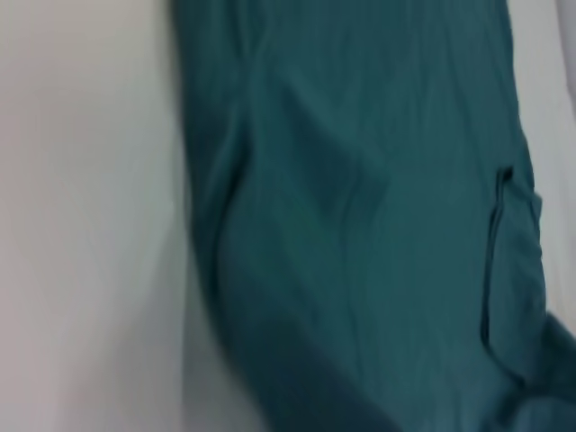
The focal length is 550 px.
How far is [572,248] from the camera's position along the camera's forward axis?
2.267 feet

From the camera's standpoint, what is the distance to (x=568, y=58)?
2.931 ft

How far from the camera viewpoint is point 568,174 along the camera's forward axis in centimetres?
74.4

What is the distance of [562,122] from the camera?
0.775m

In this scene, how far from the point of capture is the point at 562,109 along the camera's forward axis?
797 millimetres
